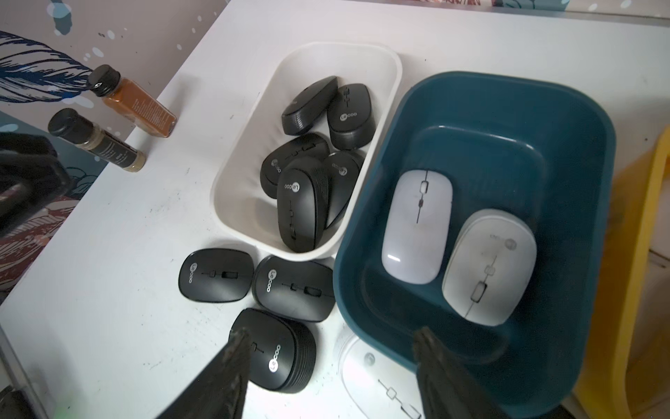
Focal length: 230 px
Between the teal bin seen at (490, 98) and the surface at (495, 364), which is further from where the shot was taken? the teal bin seen at (490, 98)
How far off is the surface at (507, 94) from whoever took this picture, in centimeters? 22.2 cm
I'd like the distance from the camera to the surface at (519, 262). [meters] 0.193 m
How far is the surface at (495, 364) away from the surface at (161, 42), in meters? 0.725 m
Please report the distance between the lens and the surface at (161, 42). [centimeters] 49.1 cm
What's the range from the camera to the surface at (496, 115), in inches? 9.5 in
